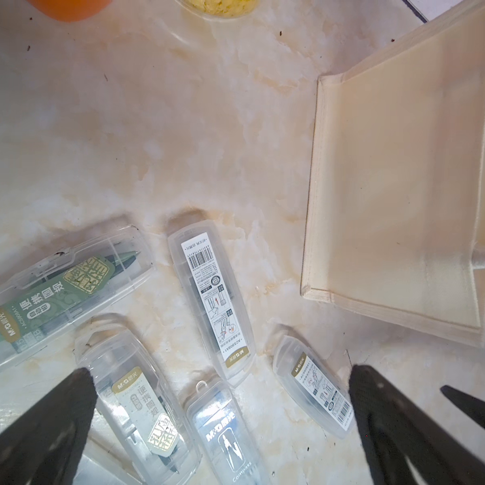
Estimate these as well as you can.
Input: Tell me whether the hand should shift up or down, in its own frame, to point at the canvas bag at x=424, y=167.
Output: up
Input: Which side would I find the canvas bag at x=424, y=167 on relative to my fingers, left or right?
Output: right
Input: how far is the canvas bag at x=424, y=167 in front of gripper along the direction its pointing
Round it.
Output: 16 cm
